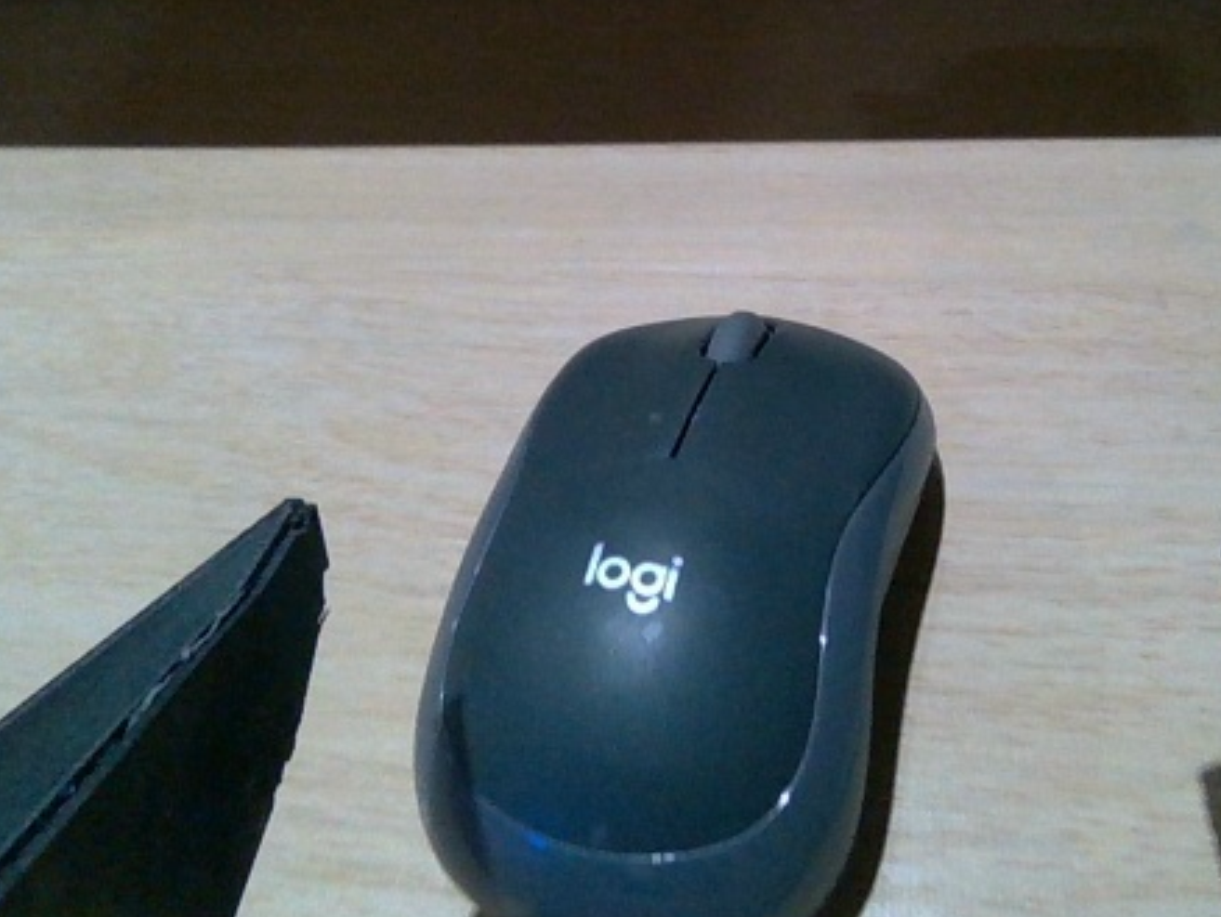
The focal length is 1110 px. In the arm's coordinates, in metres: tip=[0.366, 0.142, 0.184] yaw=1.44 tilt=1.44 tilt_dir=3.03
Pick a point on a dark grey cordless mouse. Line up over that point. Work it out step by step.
Dark grey cordless mouse: at (681, 617)
Where the gripper would land: (785, 721)
Error right in the picture ≈ -0.010 m
Error up in the picture ≈ 0.010 m
Picture right, in the arm's axes = (cos(yaw), sin(yaw)) = (cos(1.44), sin(1.44)) = (0.130, 0.991)
Picture up, in the arm's axes = (-sin(yaw), cos(yaw)) = (-0.991, 0.130)
Move = error right × picture right + error up × picture up = -0.010 × (0.130, 0.991) + 0.010 × (-0.991, 0.130) = (-0.011, -0.009) m
Goal = tip + move = (0.366, 0.142) + (-0.011, -0.009) = (0.355, 0.133) m
Length of the move = √((-0.011)² + (-0.009)²) = 0.014 m
Lined up already (within 0.02 m)? 0.014 < 0.02, so yes
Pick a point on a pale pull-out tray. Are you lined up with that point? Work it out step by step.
Pale pull-out tray: at (118, 341)
Where the gripper would land: (785, 721)
Error right in the picture ≈ -0.126 m
Error up in the picture ≈ 0.101 m
Picture right, in the arm's axes = (cos(yaw), sin(yaw)) = (cos(1.44), sin(1.44)) = (0.130, 0.991)
Picture up, in the arm's axes = (-sin(yaw), cos(yaw)) = (-0.991, 0.130)
Move = error right × picture right + error up × picture up = -0.126 × (0.130, 0.991) + 0.101 × (-0.991, 0.130) = (-0.116, -0.112) m
Goal = tip + move = (0.366, 0.142) + (-0.116, -0.112) = (0.250, 0.030) m
Length of the move = √((-0.116)² + (-0.112)²) = 0.161 m
Lined up (within 0.02 m)? 0.161 ≥ 0.02, so no
